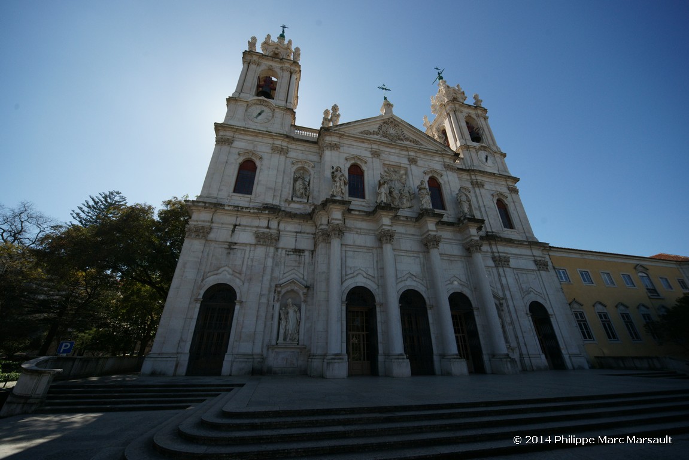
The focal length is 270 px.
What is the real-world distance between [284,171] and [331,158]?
10.6 ft

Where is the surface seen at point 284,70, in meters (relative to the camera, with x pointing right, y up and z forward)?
(-4.82, 12.85, 22.11)

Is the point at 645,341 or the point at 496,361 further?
the point at 645,341

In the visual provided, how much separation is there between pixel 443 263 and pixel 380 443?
13596mm

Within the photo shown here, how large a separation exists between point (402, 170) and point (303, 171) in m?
7.12

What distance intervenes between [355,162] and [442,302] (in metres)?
10.5

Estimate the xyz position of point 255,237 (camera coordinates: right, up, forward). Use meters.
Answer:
(-4.82, -0.41, 14.92)

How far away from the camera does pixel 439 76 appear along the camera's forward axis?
31141 millimetres

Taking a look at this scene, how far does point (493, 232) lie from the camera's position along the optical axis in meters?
20.1

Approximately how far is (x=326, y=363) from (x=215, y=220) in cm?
933

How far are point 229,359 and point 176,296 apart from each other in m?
3.87

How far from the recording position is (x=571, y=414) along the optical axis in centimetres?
610

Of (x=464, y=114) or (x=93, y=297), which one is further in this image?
(x=464, y=114)

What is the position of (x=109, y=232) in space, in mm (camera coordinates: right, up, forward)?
(-13578, -121, 15844)

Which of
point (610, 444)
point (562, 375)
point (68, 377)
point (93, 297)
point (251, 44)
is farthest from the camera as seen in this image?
point (251, 44)

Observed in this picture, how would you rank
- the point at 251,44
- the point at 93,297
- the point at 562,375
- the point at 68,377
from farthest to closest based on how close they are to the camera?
the point at 251,44 > the point at 93,297 > the point at 562,375 > the point at 68,377

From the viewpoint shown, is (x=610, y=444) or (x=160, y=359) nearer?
(x=610, y=444)

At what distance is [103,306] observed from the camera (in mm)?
20438

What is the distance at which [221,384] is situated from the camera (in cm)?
955

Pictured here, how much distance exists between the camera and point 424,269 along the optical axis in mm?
16125

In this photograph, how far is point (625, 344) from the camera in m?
19.4

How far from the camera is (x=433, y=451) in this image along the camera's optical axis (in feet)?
14.7

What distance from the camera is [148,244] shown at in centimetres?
1712
